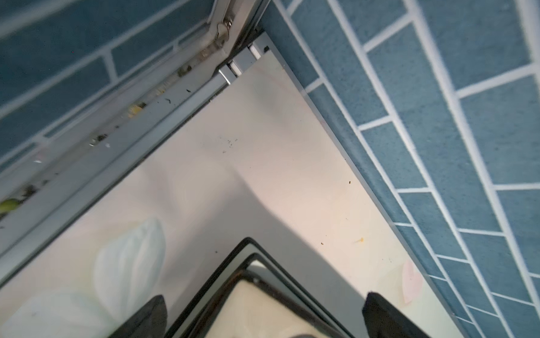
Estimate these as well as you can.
The distance between the lens and the spot at pixel (421, 27) is 14.4 cm.
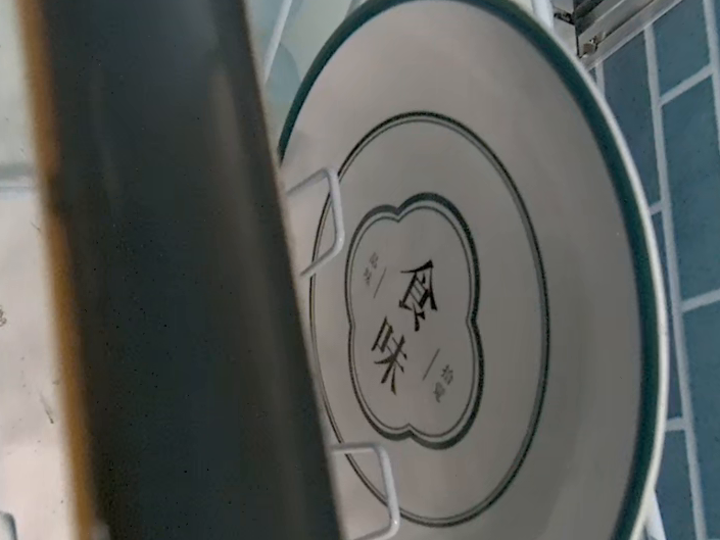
The distance between the lens and the spot at pixel (642, 446) is 13.2 cm.
